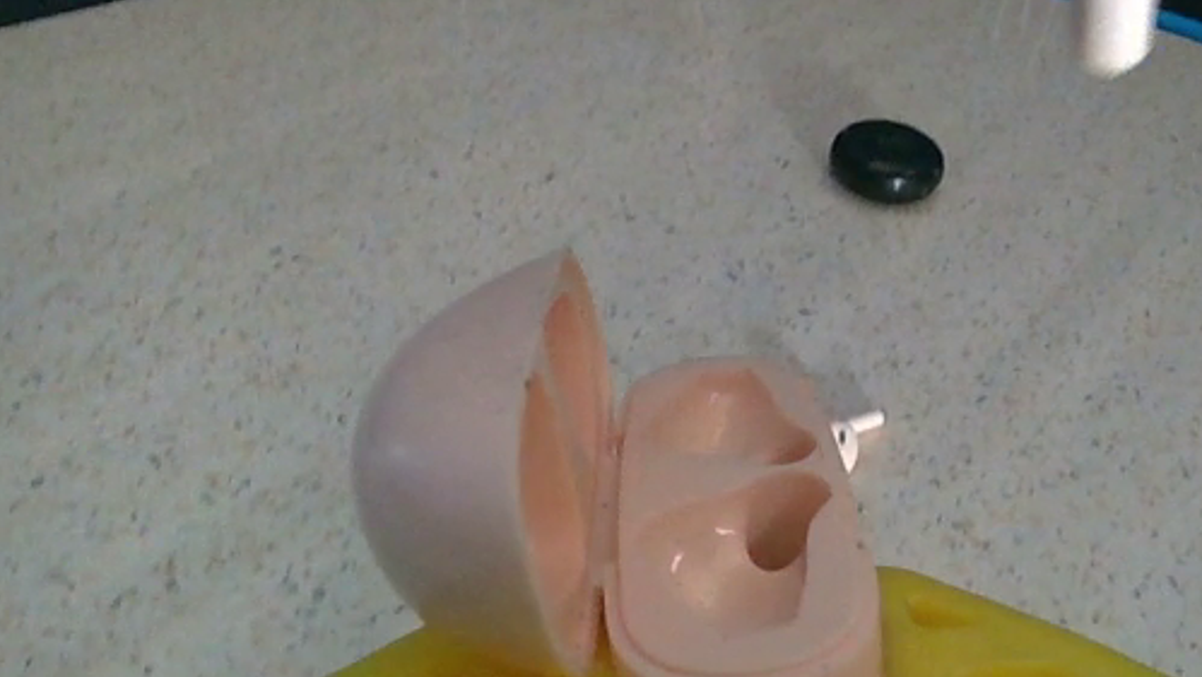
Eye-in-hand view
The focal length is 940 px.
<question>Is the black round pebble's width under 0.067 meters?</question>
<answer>yes</answer>
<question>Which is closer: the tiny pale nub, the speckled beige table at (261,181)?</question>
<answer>the tiny pale nub</answer>
